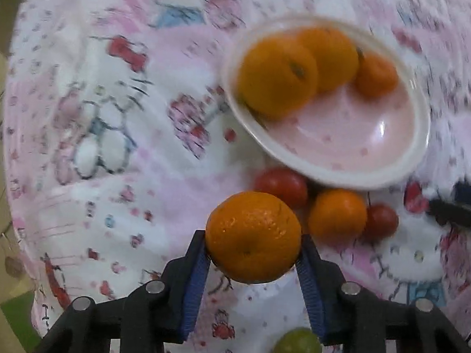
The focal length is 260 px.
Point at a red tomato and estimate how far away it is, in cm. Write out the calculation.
Position in the image: (283, 183)
Endpoints: (260, 174), (307, 197)
Size in the image = √((307 - 260)² + (197 - 174)²) = 52 px
Real size ≈ 3.6 cm
Depth = focal length × real size / size in the image = 260 × 3.6 / 52 = 18.0 cm
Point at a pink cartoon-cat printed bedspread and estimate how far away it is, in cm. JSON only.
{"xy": [125, 144], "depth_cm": 16.8}
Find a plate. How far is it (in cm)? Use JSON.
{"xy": [345, 140], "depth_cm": 21.1}
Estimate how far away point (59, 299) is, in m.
0.140
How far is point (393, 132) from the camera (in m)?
0.214
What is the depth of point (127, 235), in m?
0.153
